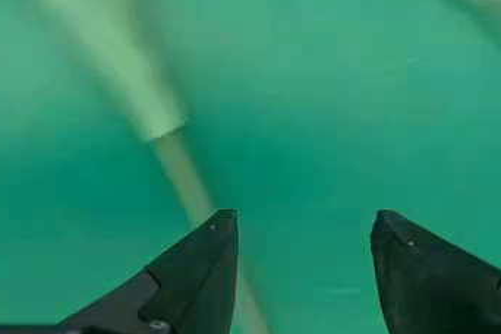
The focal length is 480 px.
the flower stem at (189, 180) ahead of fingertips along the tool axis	6.6 centimetres
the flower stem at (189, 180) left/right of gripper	left
